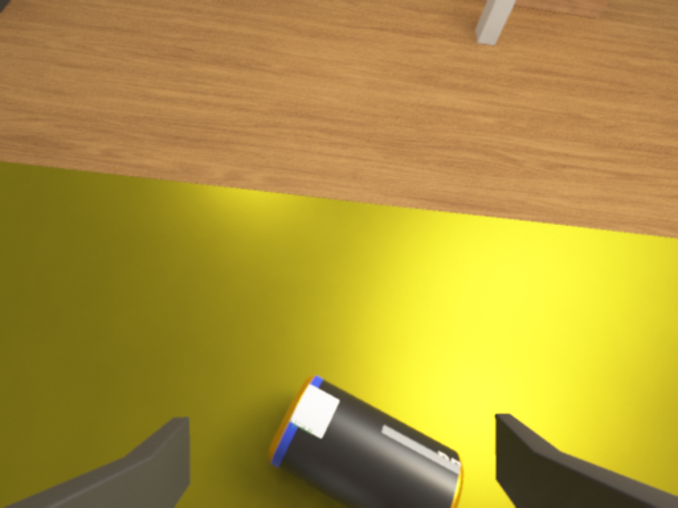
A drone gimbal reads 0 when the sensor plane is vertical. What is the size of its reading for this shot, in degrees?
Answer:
60 degrees.
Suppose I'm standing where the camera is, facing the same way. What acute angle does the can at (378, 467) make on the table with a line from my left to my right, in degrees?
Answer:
26 degrees.
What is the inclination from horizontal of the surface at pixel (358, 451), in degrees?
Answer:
6 degrees.
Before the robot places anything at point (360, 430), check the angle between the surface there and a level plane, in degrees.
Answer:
16 degrees.
